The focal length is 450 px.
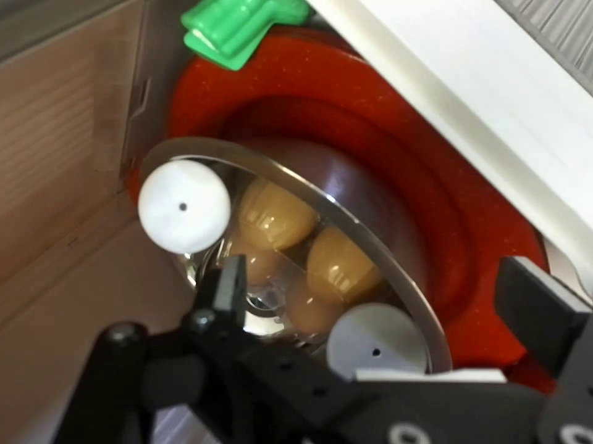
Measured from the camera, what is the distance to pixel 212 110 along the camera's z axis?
273 millimetres

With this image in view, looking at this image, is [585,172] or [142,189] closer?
[585,172]

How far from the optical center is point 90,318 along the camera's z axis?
1.160 feet

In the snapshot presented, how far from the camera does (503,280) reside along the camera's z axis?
158 mm

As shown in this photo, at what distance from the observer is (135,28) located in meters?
0.223

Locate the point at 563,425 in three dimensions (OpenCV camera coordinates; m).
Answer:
(0.044, 0.033, 0.075)

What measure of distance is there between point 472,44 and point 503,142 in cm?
4.3

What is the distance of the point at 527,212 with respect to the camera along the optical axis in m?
0.169

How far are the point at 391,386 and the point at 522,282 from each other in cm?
7.5

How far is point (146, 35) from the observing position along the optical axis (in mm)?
228

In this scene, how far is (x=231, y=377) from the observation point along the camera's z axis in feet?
0.318

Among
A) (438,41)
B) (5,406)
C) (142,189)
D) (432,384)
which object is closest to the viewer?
(432,384)

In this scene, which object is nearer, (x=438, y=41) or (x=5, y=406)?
(x=438, y=41)

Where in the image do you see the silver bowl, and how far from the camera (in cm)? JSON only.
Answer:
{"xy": [343, 172], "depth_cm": 21.6}

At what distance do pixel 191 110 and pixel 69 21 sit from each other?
160mm

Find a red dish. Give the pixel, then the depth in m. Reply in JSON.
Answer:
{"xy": [480, 247], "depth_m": 0.232}

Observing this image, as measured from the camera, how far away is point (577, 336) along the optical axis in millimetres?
117

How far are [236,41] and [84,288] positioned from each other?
25.5 cm

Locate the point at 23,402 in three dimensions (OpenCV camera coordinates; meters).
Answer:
(-0.194, 0.129, 0.317)
